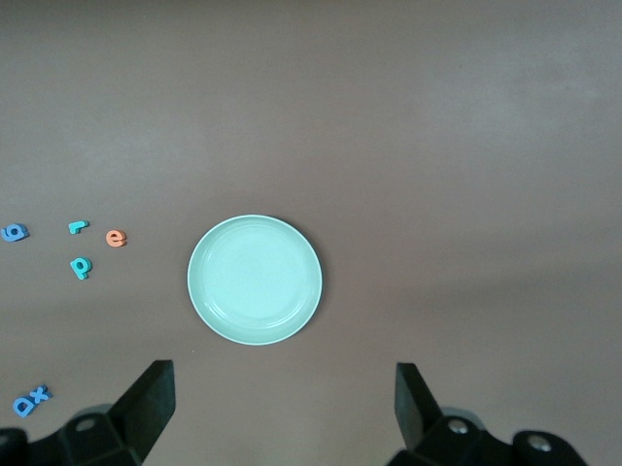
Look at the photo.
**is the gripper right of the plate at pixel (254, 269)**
yes

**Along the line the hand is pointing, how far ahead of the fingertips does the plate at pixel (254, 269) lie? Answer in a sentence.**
To be level with the plate at pixel (254, 269), the gripper must still advance 16.1 in.

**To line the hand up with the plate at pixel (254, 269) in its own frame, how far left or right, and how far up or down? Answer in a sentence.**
Move the gripper 3.0 in to the left and 1.6 in down.

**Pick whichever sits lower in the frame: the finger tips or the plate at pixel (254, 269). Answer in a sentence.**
In the frame, the finger tips appear lower than the plate at pixel (254, 269).

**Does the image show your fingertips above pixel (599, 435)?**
Yes.

